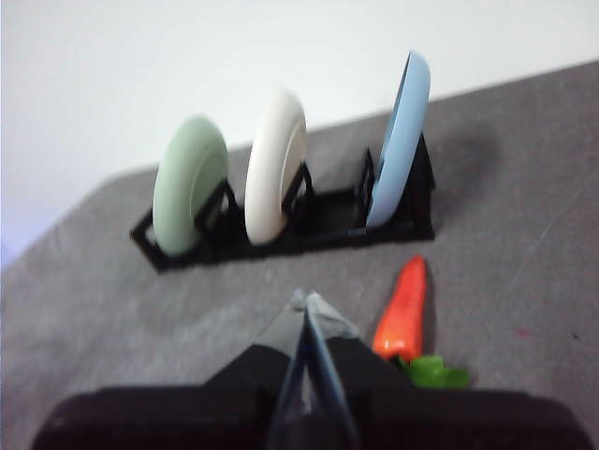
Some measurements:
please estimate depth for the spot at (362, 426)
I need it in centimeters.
about 6.5 cm
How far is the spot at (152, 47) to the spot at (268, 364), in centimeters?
about 91.5 cm
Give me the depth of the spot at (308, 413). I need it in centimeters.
about 10.4 cm
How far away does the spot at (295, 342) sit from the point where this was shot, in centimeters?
about 10.0 cm
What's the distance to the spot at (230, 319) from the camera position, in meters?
about 0.488 m
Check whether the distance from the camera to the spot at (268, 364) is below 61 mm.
no
